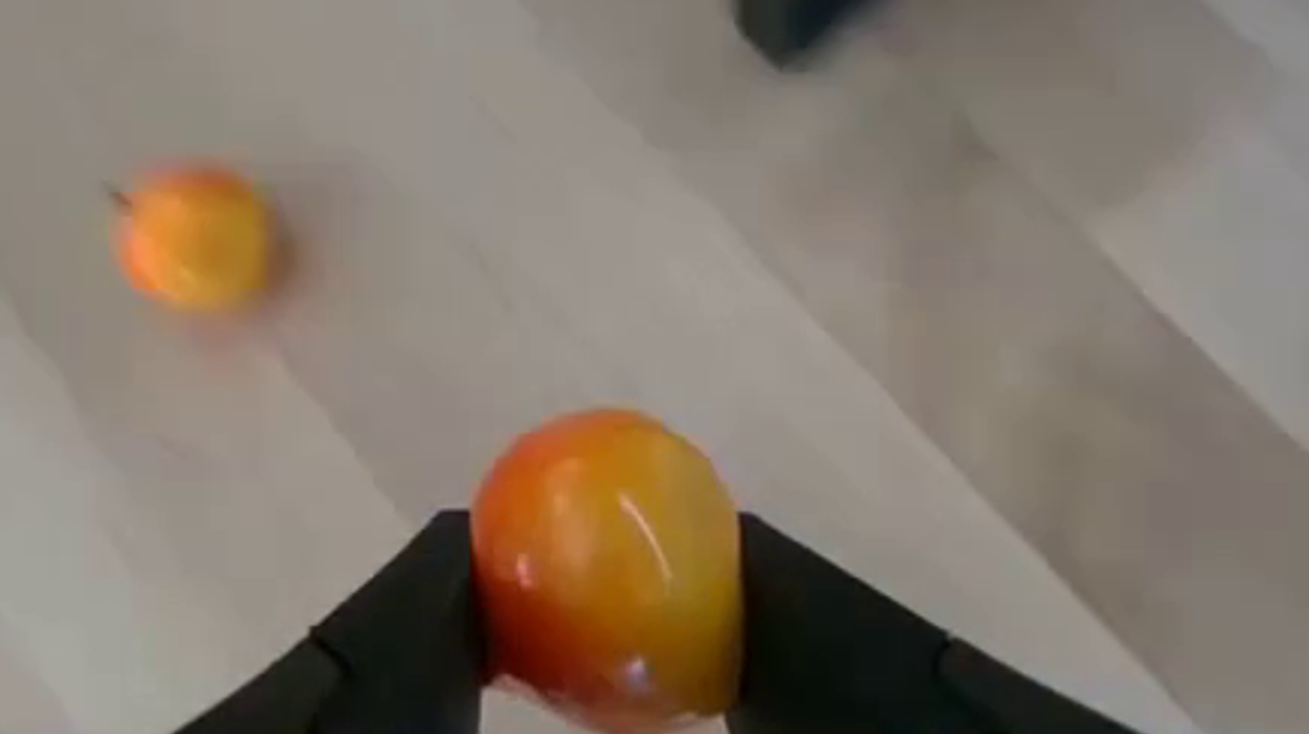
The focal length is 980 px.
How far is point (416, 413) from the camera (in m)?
0.216
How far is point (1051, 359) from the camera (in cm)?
18.8
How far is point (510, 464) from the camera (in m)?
0.096
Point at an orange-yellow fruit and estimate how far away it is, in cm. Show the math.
Position in the image: (600, 512)
Edges: (598, 410), (616, 731)
Size in pixels = sqrt((616 - 598)**2 + (731 - 410)**2) = 322 px
Actual size ~ 3.0 cm
Depth = focal length * actual size / size in pixels = 980 * 3.0 / 322 = 9.1 cm
